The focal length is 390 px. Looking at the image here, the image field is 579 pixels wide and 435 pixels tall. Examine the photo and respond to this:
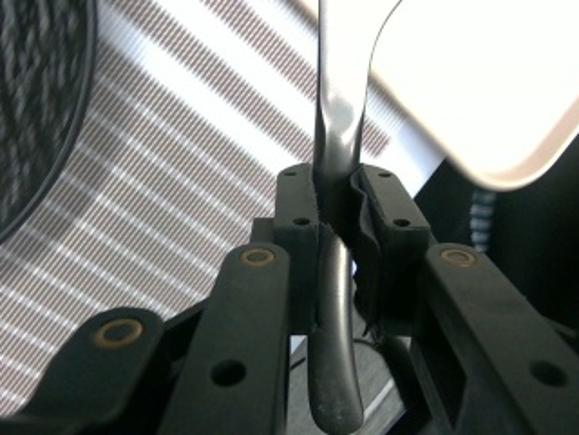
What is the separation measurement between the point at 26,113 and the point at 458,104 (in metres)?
0.175

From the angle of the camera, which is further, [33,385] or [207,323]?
[33,385]

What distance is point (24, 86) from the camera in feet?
0.433

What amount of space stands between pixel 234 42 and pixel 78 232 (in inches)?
3.87

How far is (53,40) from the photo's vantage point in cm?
13.0

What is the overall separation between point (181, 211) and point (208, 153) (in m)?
0.027

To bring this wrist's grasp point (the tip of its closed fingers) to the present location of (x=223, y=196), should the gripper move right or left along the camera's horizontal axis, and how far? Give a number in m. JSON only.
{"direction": "left", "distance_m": 0.043}

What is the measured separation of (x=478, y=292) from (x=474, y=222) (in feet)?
0.496

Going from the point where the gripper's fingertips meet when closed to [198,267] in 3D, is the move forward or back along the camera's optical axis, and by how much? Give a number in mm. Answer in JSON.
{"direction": "forward", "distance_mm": 63}

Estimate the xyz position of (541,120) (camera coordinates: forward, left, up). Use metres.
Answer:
(0.193, -0.129, 0.049)

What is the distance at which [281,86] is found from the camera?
0.166m

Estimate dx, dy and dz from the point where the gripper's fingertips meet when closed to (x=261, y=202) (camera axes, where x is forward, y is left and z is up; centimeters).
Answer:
(6.3, 2.7, 0.9)

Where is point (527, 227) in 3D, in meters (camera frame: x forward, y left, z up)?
(0.206, -0.129, -0.005)

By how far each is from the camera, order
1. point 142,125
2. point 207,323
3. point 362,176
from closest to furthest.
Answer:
point 207,323
point 362,176
point 142,125

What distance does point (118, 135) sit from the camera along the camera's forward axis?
15.6 cm

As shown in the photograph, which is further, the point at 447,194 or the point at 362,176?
the point at 447,194

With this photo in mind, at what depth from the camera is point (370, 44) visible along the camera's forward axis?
0.093 metres

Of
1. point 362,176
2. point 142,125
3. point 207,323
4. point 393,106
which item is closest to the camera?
point 207,323

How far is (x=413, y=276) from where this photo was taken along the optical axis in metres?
0.080

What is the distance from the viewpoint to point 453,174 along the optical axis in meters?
0.192

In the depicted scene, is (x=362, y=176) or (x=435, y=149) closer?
(x=362, y=176)

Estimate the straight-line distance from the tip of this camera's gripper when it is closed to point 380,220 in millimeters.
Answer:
30

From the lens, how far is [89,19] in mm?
129

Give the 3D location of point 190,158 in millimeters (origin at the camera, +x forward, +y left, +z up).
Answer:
(164, 40, 24)

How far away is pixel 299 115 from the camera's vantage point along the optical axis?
17.0cm

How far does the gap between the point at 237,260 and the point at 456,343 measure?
41 millimetres

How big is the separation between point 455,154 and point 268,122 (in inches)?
3.47
